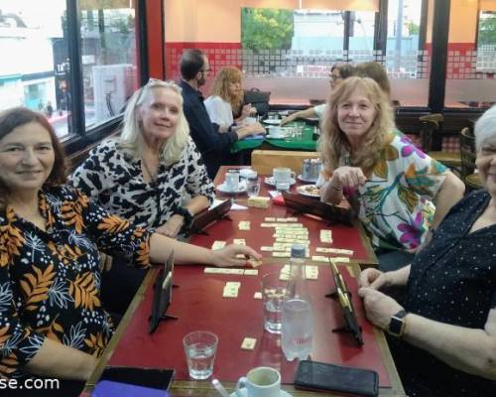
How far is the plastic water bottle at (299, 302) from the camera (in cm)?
137.5
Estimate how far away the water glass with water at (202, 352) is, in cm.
129.0
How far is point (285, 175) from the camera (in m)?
3.03
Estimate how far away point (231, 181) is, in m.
2.92
